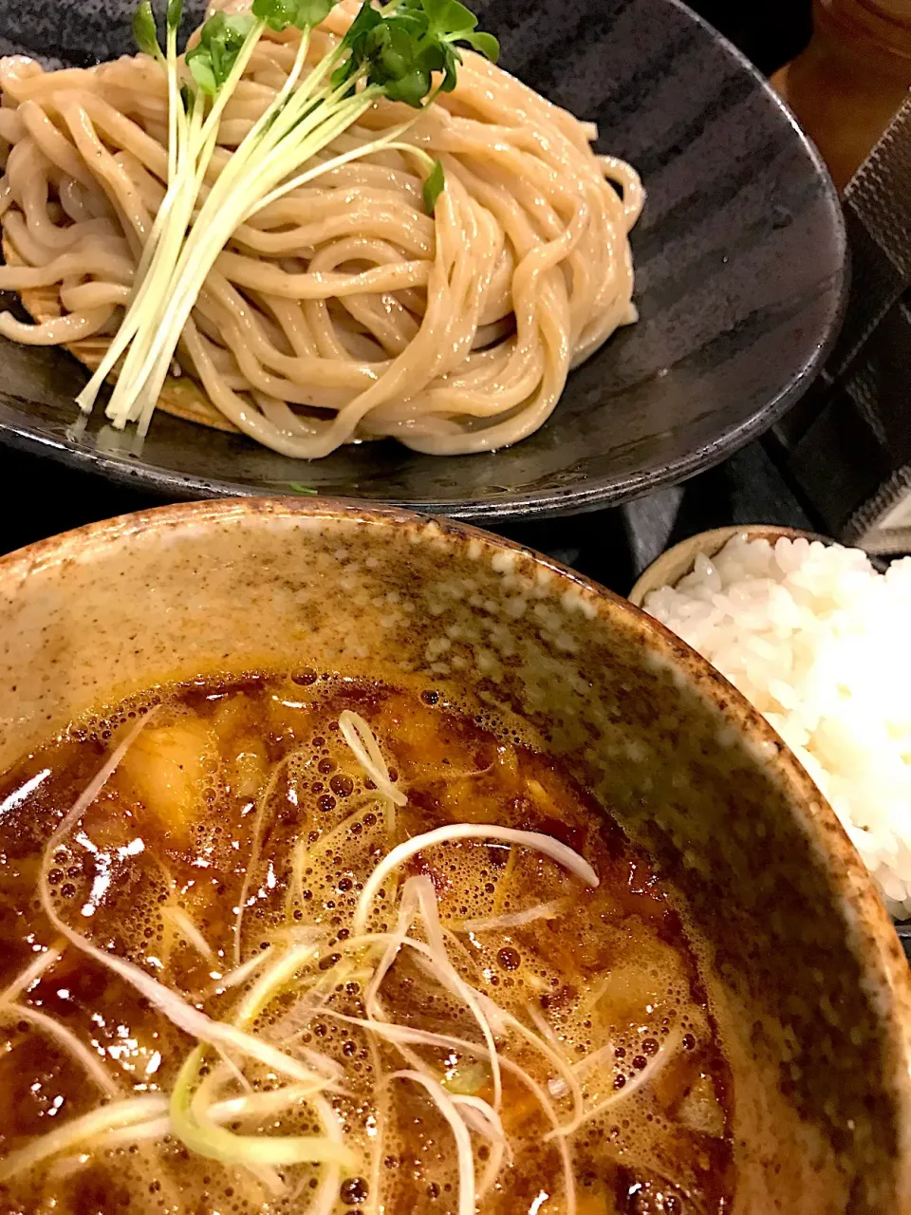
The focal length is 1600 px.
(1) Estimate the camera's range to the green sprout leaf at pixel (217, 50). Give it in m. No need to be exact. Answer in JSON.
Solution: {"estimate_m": 0.29}
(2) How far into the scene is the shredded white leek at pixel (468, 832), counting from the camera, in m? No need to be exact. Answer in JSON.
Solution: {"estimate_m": 0.21}
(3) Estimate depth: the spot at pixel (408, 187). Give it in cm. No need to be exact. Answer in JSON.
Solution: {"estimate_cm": 30}
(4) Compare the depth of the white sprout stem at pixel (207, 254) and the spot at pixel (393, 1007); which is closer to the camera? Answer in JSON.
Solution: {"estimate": "spot at pixel (393, 1007)"}
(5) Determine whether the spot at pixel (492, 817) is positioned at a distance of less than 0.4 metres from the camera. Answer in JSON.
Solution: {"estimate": true}
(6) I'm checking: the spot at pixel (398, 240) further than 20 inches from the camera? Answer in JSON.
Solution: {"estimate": false}
